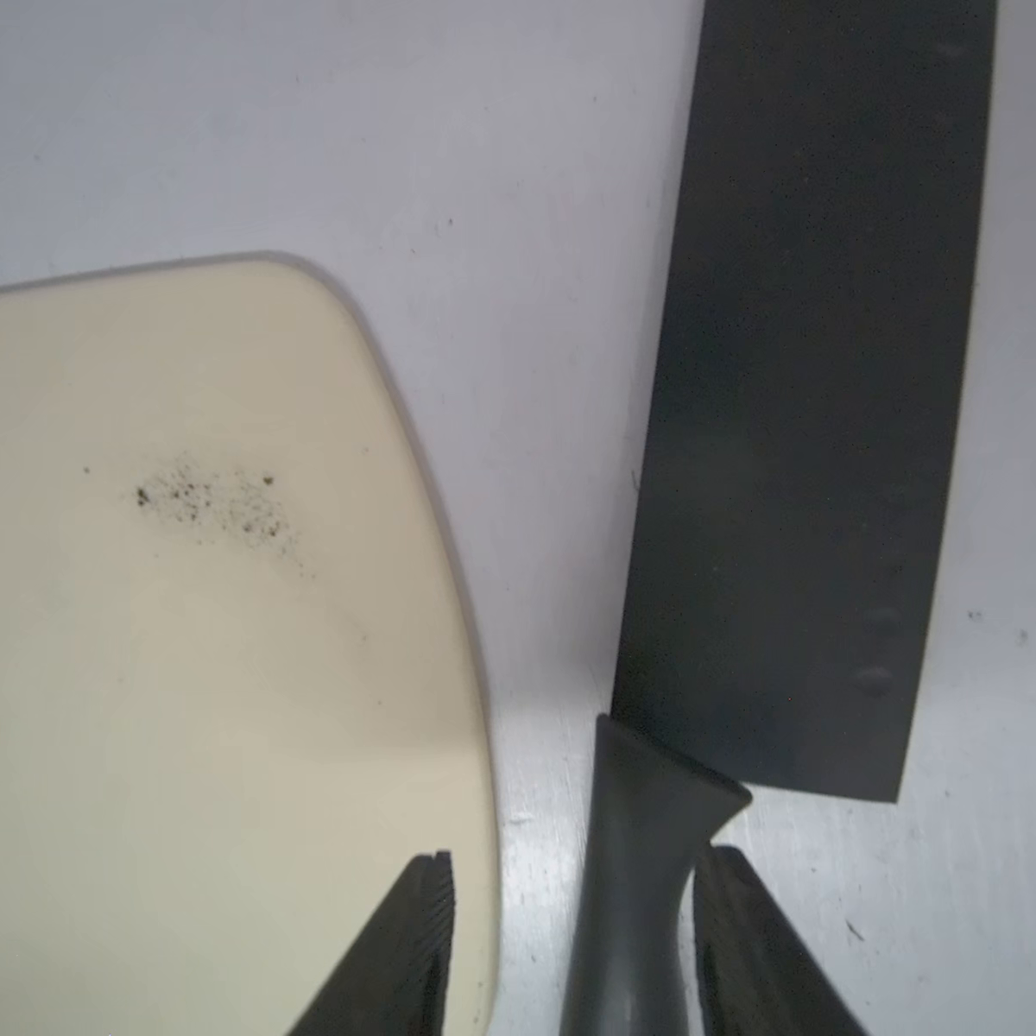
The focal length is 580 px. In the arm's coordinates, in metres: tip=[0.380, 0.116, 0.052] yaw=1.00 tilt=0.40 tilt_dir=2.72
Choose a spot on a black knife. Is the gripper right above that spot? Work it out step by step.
Black knife: at (818, 404)
Where the gripper would land: (529, 753)
Offset right in the picture ≈ 0.060 m
Offset up in the picture ≈ 0.073 m
Picture right, in the arm's axes = (cos(yaw), sin(yaw)) = (cos(1.00), sin(1.00)) = (0.540, 0.841)
Picture up, in the arm's axes = (-sin(yaw), cos(yaw)) = (-0.841, 0.540)
Move = offset right · picture right + offset up · picture up = 0.060 · (0.540, 0.841) + 0.073 · (-0.841, 0.540) = (-0.029, 0.090) m
Goal = tip + move = (0.380, 0.116) + (-0.029, 0.090) = (0.351, 0.206) m
Distance to move = √((-0.029)² + 0.090²) = 0.095 m
Lined up (within 0.02 m)? 0.095 ≥ 0.02, so no
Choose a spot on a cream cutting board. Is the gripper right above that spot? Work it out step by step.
Cream cutting board: at (65, 628)
Where the gripper would land: (529, 753)
Offset right in the picture ≈ -0.114 m
Offset up in the picture ≈ 0.023 m
Picture right, in the arm's axes = (cos(yaw), sin(yaw)) = (cos(1.00), sin(1.00)) = (0.540, 0.841)
Picture up, in the arm's axes = (-sin(yaw), cos(yaw)) = (-0.841, 0.540)
Move = offset right · picture right + offset up · picture up = -0.114 · (0.540, 0.841) + 0.023 · (-0.841, 0.540) = (-0.081, -0.083) m
Goal = tip + move = (0.380, 0.116) + (-0.081, -0.083) = (0.299, 0.033) m
Distance to move = √((-0.081)² + (-0.083)²) = 0.116 m
Lined up (within 0.02 m)? 0.116 ≥ 0.02, so no
